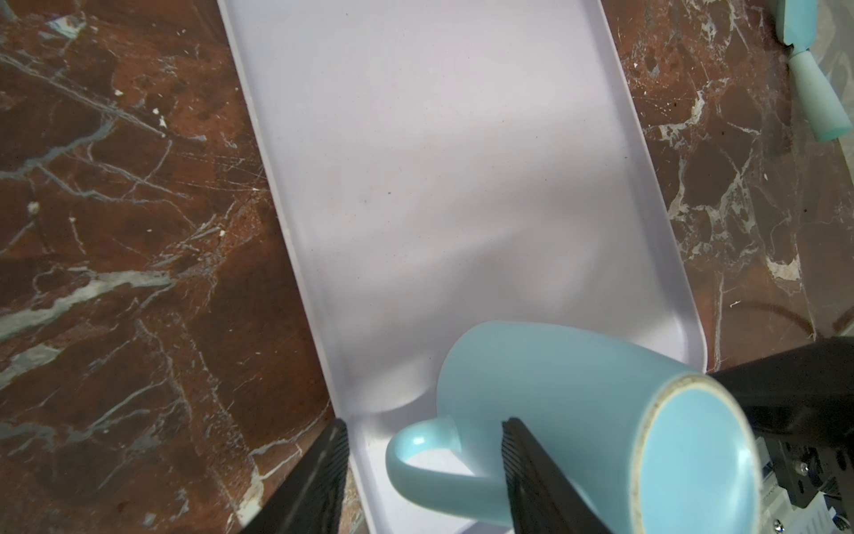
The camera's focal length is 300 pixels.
> Check: the light blue mug seen at x=642, y=429 lies to the left of the end effector?
no
> What's the distance to the light blue mug seen at x=642, y=429 from the camera position (mm)? No need to be exact.
I'd estimate 80 mm.
> Vertically, in the gripper's view, how far is the light blue mug seen at x=642, y=429 from the jaws' center line (mm)? No need to be exact.
15 mm up.
